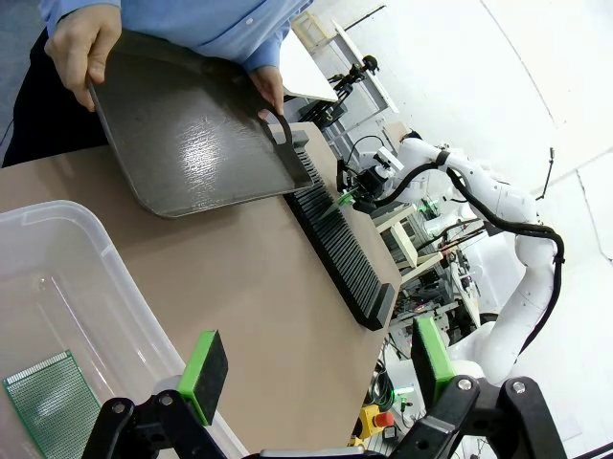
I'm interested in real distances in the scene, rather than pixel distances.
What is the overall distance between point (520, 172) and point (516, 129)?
526mm

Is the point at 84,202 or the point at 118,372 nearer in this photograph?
the point at 118,372

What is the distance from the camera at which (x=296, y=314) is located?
58.3cm

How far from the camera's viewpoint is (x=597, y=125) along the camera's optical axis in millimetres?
3032

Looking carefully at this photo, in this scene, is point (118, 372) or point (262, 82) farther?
point (262, 82)

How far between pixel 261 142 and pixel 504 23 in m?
4.136

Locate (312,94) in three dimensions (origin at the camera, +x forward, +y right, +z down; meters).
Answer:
(1.206, 0.023, -0.517)

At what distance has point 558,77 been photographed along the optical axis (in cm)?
304.6

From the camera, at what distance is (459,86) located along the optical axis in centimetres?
353.9

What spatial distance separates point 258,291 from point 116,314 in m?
0.285

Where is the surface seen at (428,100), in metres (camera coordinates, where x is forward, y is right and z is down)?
(3.727, 1.442, -1.584)

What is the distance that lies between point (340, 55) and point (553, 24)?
2.721m

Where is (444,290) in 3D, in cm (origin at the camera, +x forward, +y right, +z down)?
(297.1, 126.1, 50.6)

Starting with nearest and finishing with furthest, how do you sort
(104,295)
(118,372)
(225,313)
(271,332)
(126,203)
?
(104,295) → (118,372) → (126,203) → (225,313) → (271,332)

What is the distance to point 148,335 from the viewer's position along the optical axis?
0.247 m

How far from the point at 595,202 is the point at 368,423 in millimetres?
4469

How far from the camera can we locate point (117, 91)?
0.365 m

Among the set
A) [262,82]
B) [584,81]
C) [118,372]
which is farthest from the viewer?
[584,81]

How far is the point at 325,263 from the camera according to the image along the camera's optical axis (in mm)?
732

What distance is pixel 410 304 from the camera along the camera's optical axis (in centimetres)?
313.9

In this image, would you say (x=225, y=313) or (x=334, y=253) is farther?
(x=334, y=253)

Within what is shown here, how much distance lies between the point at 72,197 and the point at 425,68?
4.138m

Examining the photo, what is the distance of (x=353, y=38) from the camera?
3.735 metres
